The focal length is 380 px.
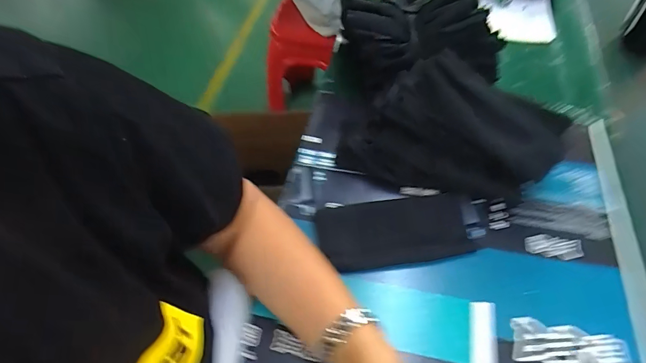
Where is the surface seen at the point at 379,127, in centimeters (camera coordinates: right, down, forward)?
(6.6, -6.3, 44.3)

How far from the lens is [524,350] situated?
1.167 ft

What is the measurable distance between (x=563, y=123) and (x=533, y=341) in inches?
8.75

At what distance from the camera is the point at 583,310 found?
0.37 metres

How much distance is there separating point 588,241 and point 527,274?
79 millimetres

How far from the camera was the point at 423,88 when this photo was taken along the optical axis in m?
0.41

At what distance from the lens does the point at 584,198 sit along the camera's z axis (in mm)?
433

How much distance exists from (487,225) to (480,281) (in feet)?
0.22

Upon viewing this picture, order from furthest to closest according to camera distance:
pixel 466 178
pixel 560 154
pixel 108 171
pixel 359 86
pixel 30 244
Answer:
pixel 359 86 → pixel 466 178 → pixel 560 154 → pixel 108 171 → pixel 30 244

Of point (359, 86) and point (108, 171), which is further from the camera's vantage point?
point (359, 86)

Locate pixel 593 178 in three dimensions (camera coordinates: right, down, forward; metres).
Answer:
(0.316, -0.003, 0.443)

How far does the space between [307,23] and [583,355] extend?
0.92 meters

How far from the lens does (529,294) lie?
383 millimetres

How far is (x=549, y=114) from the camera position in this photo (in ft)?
1.29

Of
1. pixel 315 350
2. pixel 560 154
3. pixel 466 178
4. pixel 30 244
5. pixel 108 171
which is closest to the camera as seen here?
pixel 30 244

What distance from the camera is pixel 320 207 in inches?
17.56

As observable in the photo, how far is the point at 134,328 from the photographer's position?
21.2 cm

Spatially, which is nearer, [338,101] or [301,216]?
[301,216]

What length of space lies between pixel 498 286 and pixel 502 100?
194 millimetres

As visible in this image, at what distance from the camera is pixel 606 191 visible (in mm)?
435

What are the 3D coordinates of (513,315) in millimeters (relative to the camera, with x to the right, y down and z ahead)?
(187, 131, 373)

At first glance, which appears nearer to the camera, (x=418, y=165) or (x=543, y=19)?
(x=418, y=165)

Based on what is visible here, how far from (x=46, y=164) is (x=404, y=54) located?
15.59 inches
